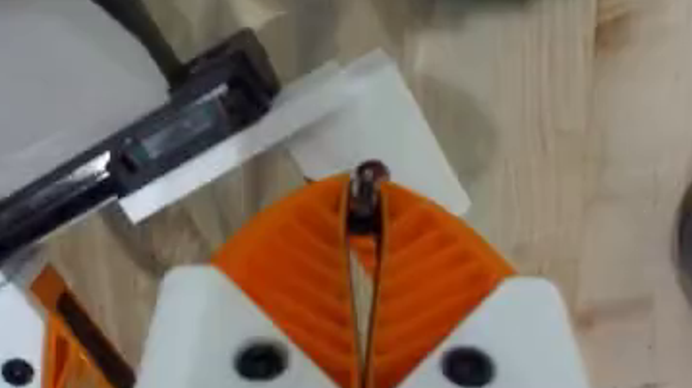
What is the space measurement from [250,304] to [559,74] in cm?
27.9

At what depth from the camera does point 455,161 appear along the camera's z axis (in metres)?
0.39

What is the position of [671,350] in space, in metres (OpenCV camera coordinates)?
(0.198, 0.095, 0.433)

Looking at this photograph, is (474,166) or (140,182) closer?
(140,182)

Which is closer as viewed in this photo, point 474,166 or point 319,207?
point 319,207

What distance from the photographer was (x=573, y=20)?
0.37 metres

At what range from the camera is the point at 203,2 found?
36.4cm

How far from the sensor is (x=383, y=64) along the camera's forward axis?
7.95 inches

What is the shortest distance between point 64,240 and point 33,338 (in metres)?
0.19

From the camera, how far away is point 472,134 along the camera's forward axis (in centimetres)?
38.9

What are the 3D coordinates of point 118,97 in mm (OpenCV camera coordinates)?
(-55, -24, 171)

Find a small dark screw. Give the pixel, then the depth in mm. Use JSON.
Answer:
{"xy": [366, 190], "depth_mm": 186}

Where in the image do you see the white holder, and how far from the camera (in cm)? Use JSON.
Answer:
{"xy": [354, 112], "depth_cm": 20.4}

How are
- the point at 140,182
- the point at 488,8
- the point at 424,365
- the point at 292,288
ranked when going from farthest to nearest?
the point at 488,8 > the point at 140,182 > the point at 292,288 > the point at 424,365

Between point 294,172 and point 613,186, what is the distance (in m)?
0.18

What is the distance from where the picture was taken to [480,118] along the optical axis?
38.6 centimetres

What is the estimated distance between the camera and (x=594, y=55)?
378 millimetres

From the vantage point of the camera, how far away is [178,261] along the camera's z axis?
408 mm

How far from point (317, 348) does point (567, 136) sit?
28.5 centimetres
